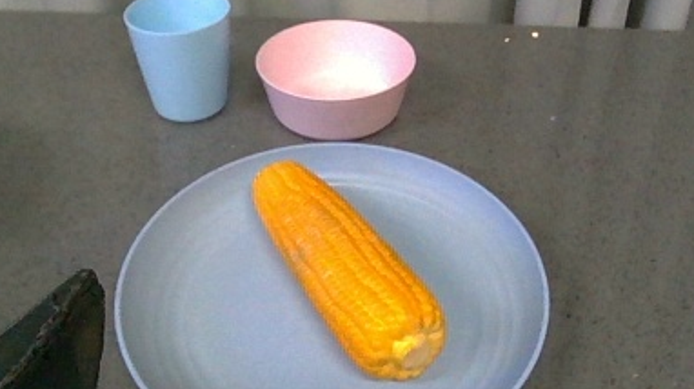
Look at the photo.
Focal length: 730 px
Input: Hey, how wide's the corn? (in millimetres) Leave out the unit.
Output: 48
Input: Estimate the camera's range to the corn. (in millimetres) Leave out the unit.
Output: 358
